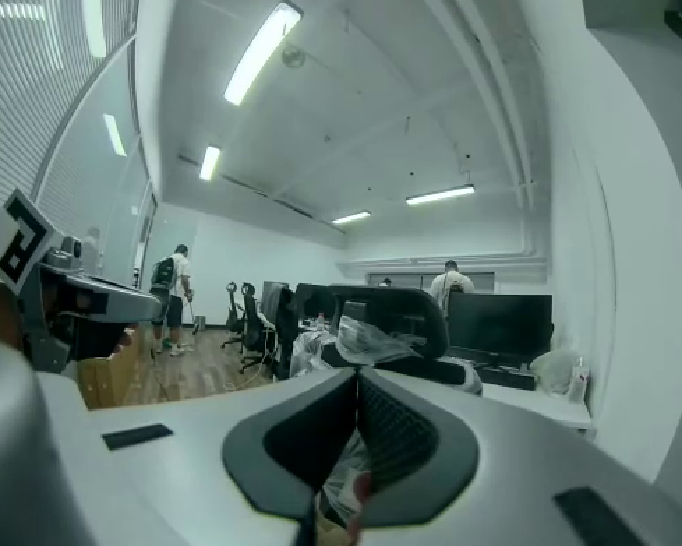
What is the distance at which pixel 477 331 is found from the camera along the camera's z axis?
1.13m

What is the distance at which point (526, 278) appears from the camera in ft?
10.26

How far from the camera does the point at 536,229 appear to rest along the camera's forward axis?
2848mm

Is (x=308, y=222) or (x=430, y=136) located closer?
(x=430, y=136)

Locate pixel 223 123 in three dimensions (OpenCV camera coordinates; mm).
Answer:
(-1966, -2394, 2818)

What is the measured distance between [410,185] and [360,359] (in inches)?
168.02

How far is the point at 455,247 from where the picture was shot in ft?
13.28

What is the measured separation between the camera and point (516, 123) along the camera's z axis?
4.348 ft

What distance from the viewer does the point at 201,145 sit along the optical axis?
338.8 centimetres

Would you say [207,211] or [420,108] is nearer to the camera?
[420,108]

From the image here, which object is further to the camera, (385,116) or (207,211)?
(207,211)

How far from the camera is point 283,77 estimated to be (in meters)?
1.98

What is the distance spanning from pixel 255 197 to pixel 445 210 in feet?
15.14

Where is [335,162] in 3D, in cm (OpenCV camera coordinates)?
(-13.2, -202.8, 362.6)

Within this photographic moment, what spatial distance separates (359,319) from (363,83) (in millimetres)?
2767

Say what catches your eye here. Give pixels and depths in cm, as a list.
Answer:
- monitor (504, 324): 101.6 cm

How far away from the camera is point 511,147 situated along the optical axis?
66.15 inches

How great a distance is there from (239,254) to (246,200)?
4.520 ft
